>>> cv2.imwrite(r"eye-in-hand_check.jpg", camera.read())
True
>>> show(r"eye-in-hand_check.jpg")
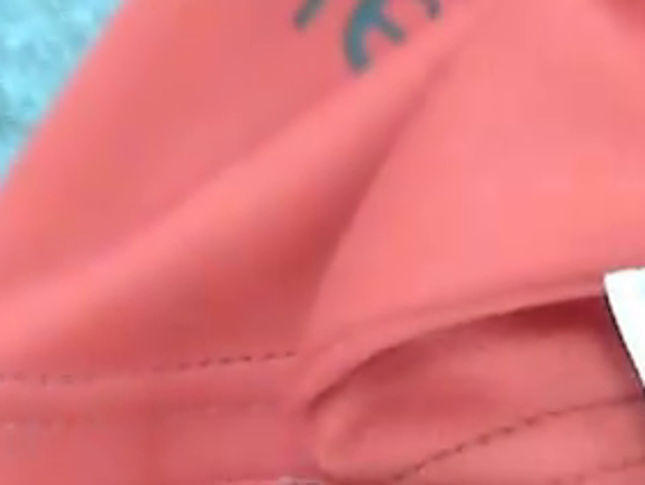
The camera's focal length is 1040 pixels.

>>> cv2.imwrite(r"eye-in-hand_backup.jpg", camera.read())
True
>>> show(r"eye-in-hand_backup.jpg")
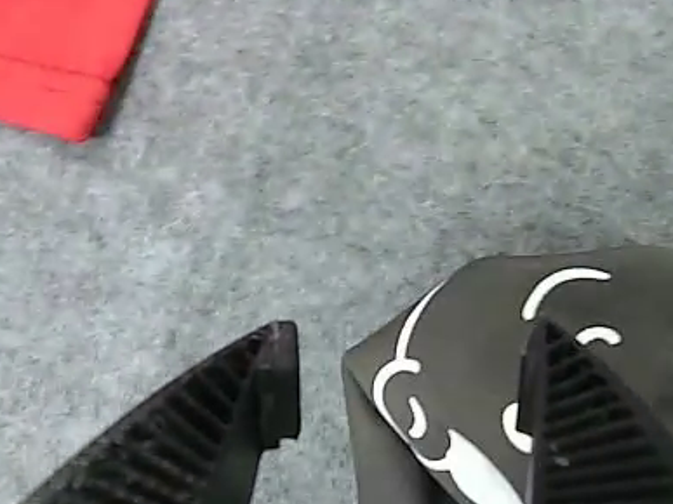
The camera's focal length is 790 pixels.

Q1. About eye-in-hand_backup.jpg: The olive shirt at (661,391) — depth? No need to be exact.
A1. ~6 inches.

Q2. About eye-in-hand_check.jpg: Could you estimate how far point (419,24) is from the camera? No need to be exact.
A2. ~5 inches.

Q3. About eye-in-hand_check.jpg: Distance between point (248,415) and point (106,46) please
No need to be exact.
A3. ~2 inches.

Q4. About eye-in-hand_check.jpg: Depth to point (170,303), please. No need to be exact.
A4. ~5 inches.

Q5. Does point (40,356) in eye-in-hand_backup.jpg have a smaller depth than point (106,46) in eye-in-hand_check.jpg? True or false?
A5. False.

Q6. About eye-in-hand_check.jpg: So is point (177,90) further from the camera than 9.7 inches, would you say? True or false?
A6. False.

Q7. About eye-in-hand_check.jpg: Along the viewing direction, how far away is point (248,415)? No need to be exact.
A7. ~5 inches.

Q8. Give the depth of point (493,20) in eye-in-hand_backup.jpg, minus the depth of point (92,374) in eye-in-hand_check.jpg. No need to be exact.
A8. 3 inches.

